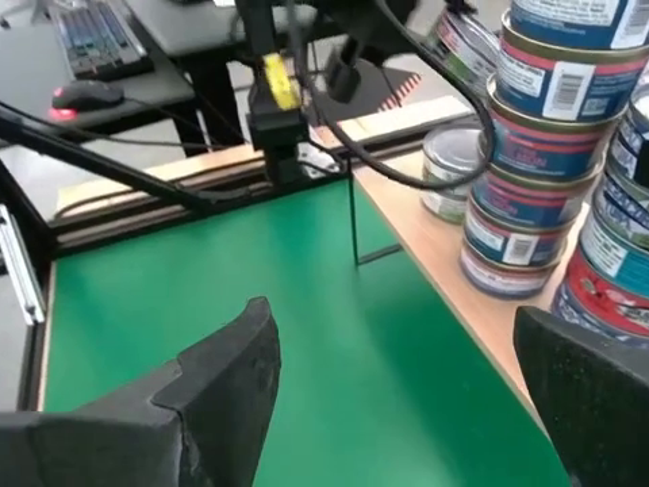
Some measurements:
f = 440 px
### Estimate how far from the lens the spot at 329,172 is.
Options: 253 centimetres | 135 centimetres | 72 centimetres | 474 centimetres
72 centimetres

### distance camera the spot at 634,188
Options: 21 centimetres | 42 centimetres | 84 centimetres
21 centimetres

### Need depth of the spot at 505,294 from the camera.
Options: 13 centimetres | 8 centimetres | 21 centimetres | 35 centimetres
35 centimetres

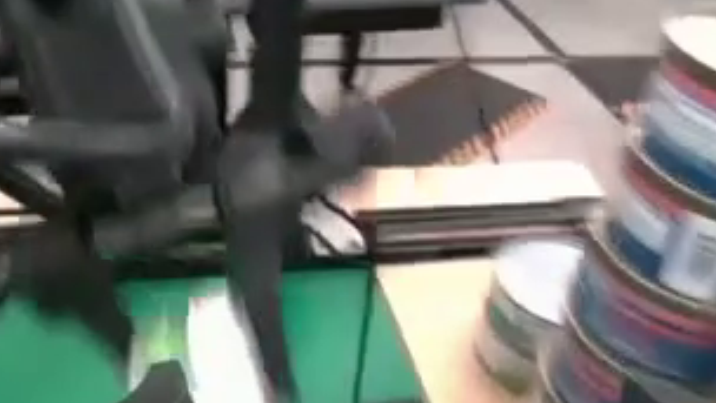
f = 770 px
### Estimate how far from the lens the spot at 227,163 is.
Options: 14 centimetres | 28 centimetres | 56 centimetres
28 centimetres

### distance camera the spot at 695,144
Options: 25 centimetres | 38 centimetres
25 centimetres

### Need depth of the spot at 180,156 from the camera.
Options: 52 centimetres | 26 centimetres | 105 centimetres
26 centimetres

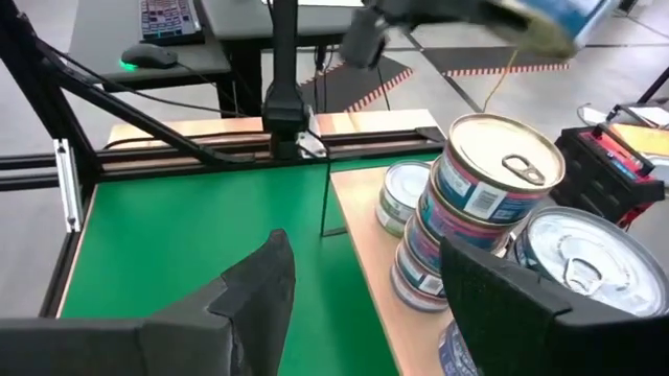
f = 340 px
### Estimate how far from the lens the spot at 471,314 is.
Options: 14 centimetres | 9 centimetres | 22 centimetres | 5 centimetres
9 centimetres

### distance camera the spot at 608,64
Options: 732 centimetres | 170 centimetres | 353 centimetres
353 centimetres

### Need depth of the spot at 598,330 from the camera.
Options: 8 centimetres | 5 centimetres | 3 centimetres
5 centimetres

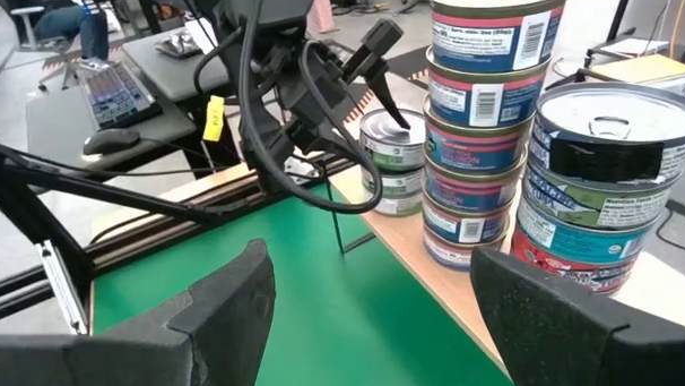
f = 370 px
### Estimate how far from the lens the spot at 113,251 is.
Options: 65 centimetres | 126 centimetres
65 centimetres

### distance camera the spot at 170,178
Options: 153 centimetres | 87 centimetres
87 centimetres

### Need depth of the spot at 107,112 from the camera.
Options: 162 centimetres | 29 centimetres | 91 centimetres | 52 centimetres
91 centimetres

